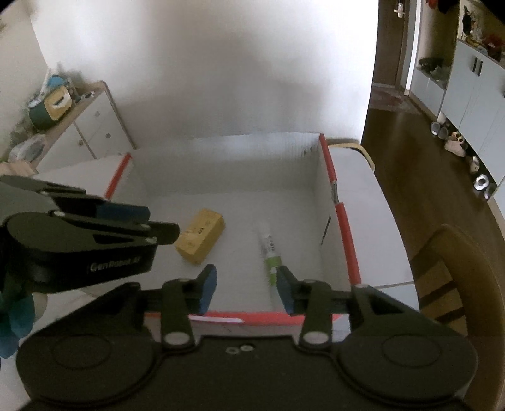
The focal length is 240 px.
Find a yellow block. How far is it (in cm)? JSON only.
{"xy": [195, 243], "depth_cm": 29.4}
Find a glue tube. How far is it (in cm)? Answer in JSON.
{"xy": [272, 259], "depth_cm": 28.4}
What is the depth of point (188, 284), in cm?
9.6
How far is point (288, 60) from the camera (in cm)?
85.2
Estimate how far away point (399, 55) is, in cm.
180.5
